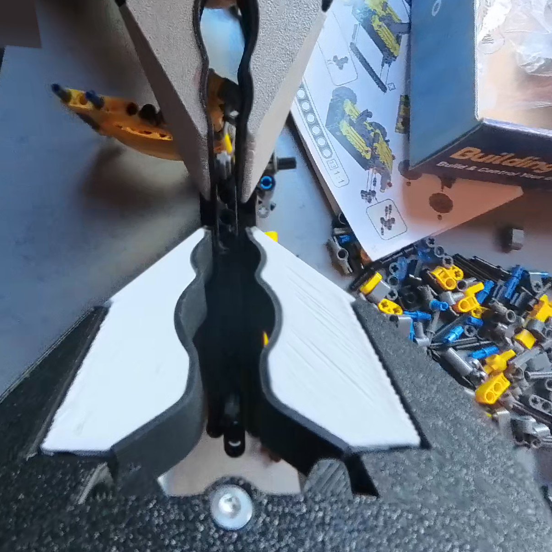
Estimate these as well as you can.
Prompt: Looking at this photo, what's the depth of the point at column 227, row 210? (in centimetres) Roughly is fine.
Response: roughly 14cm

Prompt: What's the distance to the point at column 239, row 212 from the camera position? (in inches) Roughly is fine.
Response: roughly 6in

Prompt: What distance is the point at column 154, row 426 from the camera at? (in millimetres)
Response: roughly 64mm

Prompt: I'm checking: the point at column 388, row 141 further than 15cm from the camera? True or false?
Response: true

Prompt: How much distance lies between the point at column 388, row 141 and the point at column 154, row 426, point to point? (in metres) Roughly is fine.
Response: roughly 0.23m

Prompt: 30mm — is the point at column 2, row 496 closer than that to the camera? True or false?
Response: false

